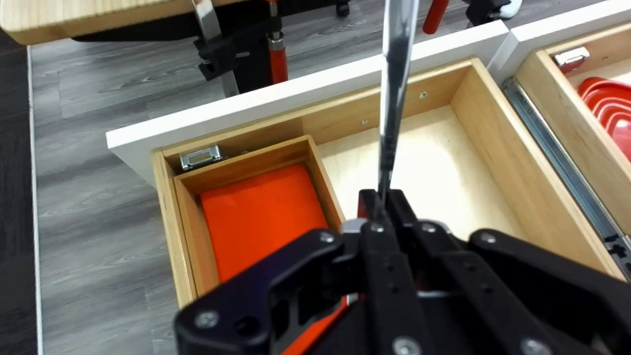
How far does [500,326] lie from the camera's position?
0.243 ft

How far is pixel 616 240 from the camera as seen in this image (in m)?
0.390

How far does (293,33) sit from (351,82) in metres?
1.295

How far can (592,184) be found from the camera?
40.8 cm

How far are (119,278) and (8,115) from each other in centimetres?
84.8

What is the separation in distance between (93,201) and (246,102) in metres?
1.142

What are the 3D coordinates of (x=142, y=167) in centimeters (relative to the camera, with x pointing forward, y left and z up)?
(39.7, 19.3, 1.2)

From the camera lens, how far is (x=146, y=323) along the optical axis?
3.565ft

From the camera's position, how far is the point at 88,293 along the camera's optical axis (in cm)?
112.3

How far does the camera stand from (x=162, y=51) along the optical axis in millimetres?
1530

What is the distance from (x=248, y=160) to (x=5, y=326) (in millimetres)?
1203

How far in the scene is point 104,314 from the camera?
1097mm

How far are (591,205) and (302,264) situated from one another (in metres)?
0.438

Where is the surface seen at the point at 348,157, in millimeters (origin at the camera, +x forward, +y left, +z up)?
(460, -38, 27)

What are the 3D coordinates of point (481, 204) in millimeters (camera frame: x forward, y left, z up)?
(435, -196, -32)

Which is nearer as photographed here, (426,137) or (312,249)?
(312,249)

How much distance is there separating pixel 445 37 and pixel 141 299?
1.123 m

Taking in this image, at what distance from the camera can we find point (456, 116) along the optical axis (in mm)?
485

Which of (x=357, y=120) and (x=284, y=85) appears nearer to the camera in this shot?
(x=284, y=85)

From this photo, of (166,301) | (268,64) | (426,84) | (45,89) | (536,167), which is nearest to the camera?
(536,167)

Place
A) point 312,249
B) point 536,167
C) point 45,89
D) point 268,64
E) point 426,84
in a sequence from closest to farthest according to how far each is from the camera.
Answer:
point 312,249, point 536,167, point 426,84, point 268,64, point 45,89

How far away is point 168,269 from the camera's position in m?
1.150
